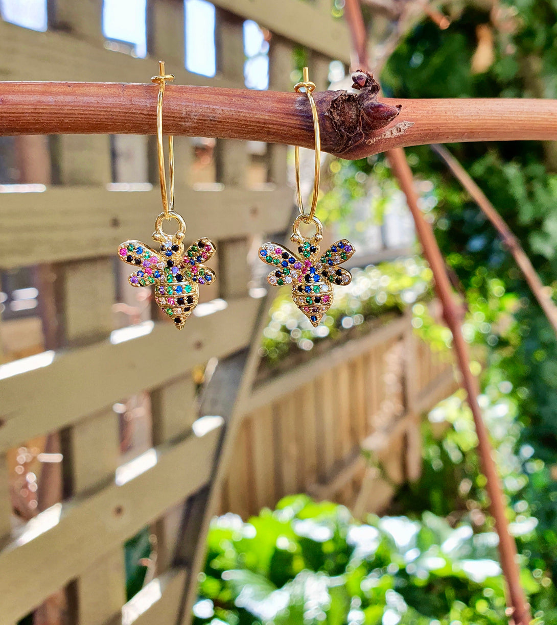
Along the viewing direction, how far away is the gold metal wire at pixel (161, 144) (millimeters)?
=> Around 116 millimeters.
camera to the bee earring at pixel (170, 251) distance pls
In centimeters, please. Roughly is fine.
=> The bee earring at pixel (170, 251) sits about 13 centimeters away.
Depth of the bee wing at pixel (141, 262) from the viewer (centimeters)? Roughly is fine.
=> It's roughly 13 centimeters from the lens.
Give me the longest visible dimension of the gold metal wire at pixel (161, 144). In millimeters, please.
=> That's around 21 millimeters.
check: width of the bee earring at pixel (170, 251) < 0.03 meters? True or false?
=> true
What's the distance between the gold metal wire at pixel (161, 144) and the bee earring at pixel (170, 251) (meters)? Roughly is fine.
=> Just about 0.02 meters.
